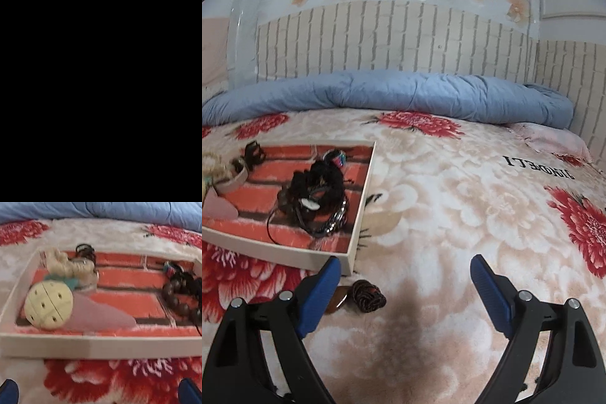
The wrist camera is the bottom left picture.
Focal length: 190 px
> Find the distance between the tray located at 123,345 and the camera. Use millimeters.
179
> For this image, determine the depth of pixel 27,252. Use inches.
16.3
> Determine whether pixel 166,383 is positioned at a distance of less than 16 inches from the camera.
Yes
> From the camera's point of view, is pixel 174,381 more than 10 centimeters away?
Yes
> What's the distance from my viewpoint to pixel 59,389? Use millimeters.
165
